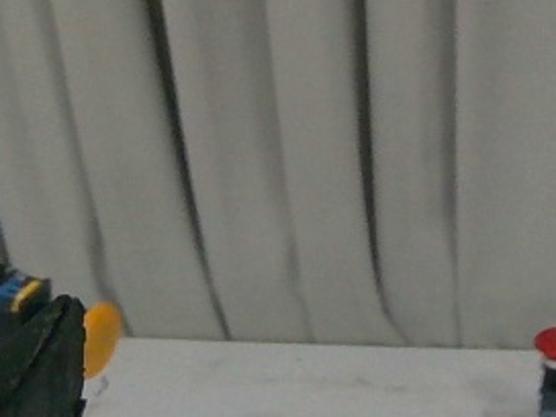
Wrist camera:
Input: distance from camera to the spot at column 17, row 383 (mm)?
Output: Approx. 85 mm.
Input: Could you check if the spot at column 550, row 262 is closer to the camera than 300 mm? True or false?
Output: False.
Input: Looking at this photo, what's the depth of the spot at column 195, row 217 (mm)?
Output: Approx. 767 mm.
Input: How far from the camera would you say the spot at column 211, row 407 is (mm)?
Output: Approx. 713 mm.
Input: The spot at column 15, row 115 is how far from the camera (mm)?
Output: Approx. 773 mm.
